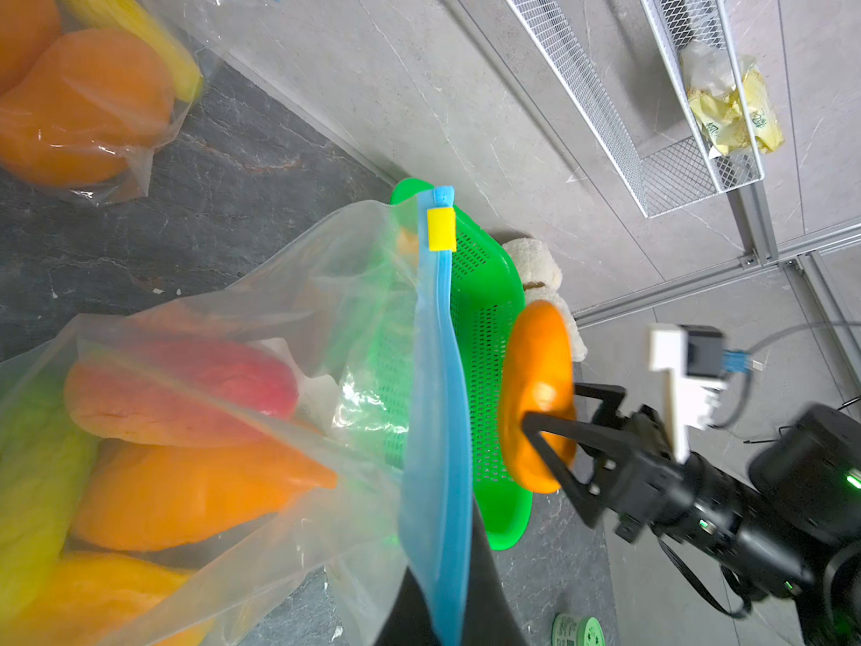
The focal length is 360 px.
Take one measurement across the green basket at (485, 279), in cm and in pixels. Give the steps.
True size: about 37.3 cm
Edge pixels: (484, 231), (498, 549)
Size in pixels = sqrt((498 - 484)^2 + (549 - 231)^2) = 318 px
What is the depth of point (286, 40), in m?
0.42
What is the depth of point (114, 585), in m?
0.21
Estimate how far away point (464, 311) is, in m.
0.60
